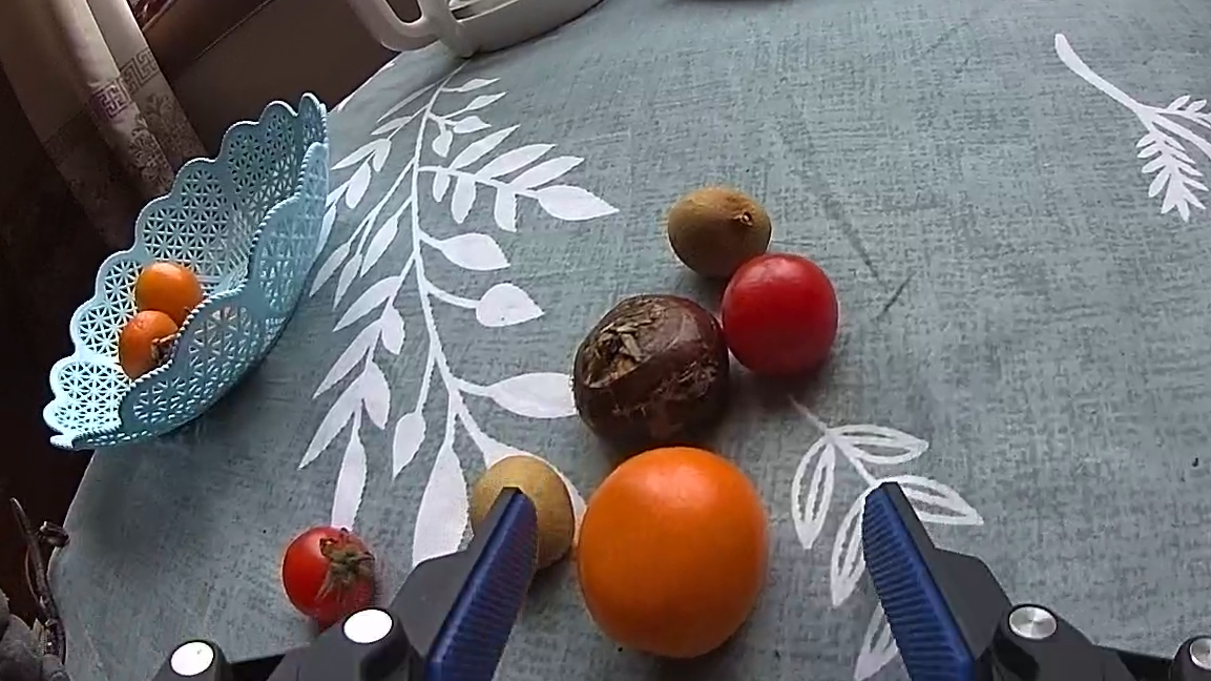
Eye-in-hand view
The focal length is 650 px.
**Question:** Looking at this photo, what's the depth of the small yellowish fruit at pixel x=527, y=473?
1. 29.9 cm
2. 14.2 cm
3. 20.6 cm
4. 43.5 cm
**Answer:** 2

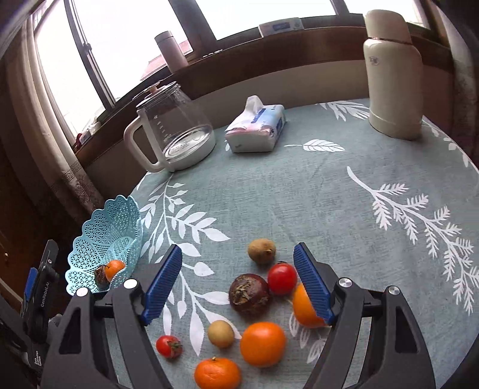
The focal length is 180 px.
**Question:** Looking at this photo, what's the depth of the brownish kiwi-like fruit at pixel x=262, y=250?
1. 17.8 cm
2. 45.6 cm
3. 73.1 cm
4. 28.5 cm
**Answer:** 1

